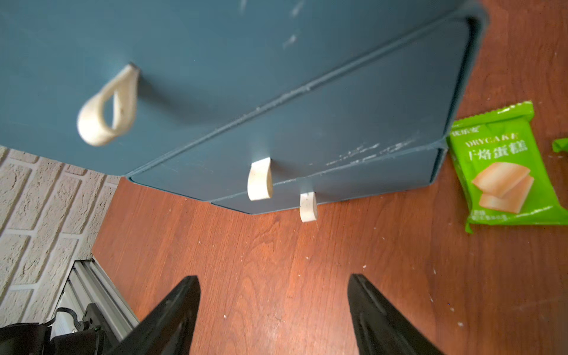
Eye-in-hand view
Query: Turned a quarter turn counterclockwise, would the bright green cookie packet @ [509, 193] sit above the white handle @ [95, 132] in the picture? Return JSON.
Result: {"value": "yes"}
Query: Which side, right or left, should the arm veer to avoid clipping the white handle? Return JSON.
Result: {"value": "right"}
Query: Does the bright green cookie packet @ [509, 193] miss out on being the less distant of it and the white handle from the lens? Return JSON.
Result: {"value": "yes"}
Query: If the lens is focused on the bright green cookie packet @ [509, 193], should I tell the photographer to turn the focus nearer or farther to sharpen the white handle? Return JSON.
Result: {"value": "nearer"}
